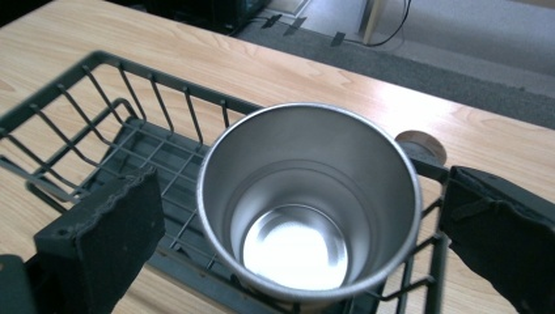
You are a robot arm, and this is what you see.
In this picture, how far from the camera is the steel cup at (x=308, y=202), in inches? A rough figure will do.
6 in

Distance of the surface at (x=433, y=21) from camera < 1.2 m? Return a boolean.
False

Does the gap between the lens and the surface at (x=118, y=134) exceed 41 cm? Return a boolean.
False

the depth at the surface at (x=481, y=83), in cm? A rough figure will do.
141 cm

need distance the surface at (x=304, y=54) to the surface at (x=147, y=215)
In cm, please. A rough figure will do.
157 cm

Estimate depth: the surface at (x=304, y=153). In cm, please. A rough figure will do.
15 cm

